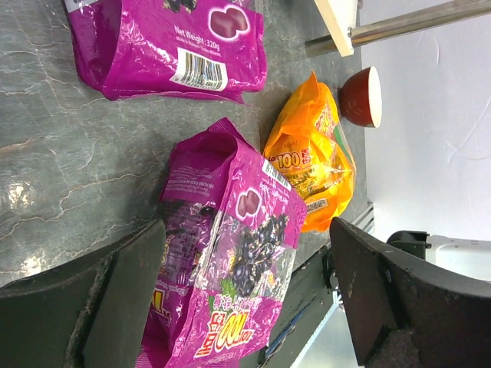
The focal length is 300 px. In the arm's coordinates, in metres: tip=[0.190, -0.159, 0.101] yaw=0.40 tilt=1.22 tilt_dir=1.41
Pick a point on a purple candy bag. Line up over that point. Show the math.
Purple candy bag: at (234, 215)
Spot straight below the gripper: (130, 216)
Offset right in the image ≈ 0.039 m
Offset up in the image ≈ 0.001 m
Image right, in the arm's axes = (cos(yaw), sin(yaw)) = (cos(0.40), sin(0.40)) = (0.921, 0.389)
Image up, in the arm's axes = (-sin(yaw), cos(yaw)) = (-0.389, 0.921)
Move = offset right * image right + offset up * image up = 0.039 * (0.921, 0.389) + 0.001 * (-0.389, 0.921) = (0.036, 0.016) m
New position = tip + move = (0.190, -0.159) + (0.036, 0.016) = (0.226, -0.143) m
Length of the move = sqrt(0.036^2 + 0.016^2) = 0.039 m
Already lined up (within 0.02 m)? 0.039 >= 0.02, so no
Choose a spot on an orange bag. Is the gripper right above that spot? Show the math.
Orange bag: at (308, 149)
Spot straight below the gripper: (130, 216)
Offset right in the image ≈ 0.174 m
Offset up in the image ≈ 0.063 m
Image right, in the arm's axes = (cos(yaw), sin(yaw)) = (cos(0.40), sin(0.40)) = (0.921, 0.389)
Image up, in the arm's axes = (-sin(yaw), cos(yaw)) = (-0.389, 0.921)
Move = offset right * image right + offset up * image up = 0.174 * (0.921, 0.389) + 0.063 * (-0.389, 0.921) = (0.136, 0.126) m
New position = tip + move = (0.190, -0.159) + (0.136, 0.126) = (0.326, -0.033) m
Length of the move = sqrt(0.136^2 + 0.126^2) = 0.185 m
Lined up (within 0.02 m)? 0.185 >= 0.02, so no
